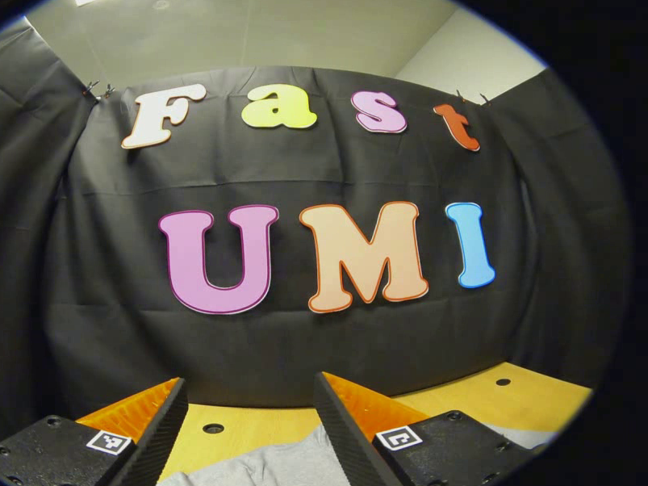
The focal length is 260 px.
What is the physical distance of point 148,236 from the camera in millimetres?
551

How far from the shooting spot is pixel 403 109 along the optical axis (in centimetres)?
79.1

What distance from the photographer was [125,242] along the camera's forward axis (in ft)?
1.734

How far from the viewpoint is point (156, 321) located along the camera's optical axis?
0.514 metres

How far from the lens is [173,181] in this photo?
59.3cm

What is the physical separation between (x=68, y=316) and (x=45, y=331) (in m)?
0.112

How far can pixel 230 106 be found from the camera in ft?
2.205

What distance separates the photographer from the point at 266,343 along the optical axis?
22.57 inches

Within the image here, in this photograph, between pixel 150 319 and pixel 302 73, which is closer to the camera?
pixel 150 319

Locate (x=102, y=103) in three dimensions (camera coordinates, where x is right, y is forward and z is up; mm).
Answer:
(-759, 569, 650)

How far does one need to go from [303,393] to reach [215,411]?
24.7cm

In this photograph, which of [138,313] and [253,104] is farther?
[253,104]

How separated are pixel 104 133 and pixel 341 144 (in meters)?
0.775

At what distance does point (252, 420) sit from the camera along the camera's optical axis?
1.580 ft

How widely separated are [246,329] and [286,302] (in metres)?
0.125

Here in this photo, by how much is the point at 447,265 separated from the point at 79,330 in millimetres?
1071

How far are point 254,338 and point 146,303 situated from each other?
0.297 metres

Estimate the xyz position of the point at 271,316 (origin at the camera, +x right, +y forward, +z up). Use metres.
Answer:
(-0.120, 0.587, -0.201)

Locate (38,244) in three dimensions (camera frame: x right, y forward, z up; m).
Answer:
(-0.743, 0.367, 0.019)

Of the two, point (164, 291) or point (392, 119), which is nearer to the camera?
point (164, 291)

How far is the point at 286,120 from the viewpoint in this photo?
69.6 centimetres
